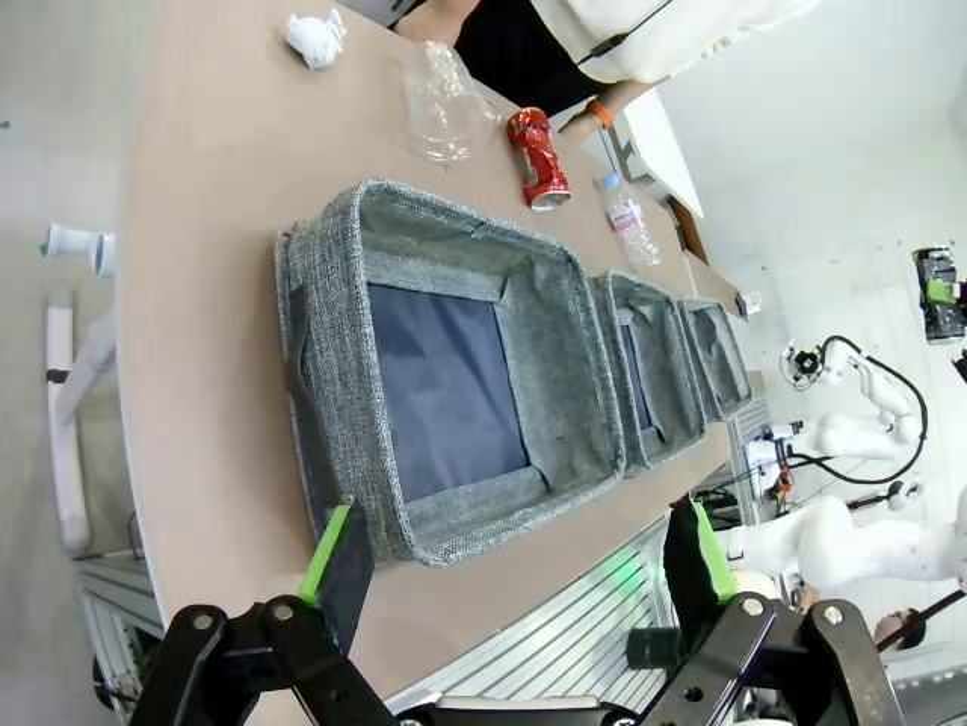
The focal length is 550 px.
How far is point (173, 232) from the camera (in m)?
0.28
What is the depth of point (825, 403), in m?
3.04
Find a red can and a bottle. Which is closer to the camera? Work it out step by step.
Red can: pixel (529, 127), depth: about 63.4 cm
Bottle: pixel (626, 215), depth: about 85.6 cm
Depths: 63.4 < 85.6
Answer: red can
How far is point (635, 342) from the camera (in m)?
0.79
